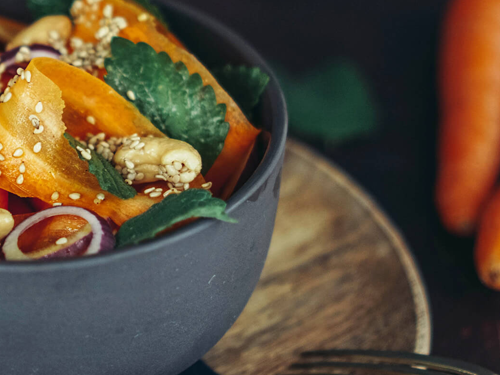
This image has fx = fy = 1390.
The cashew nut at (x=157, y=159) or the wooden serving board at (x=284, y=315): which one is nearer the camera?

The cashew nut.

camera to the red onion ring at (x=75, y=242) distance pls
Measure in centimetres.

About 35.6 centimetres.

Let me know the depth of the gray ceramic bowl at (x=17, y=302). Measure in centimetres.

About 34.7 centimetres.

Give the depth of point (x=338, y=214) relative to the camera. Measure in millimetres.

About 478 millimetres.

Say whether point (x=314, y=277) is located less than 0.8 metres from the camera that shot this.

Yep.

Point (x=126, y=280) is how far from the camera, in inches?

About 13.8 inches.

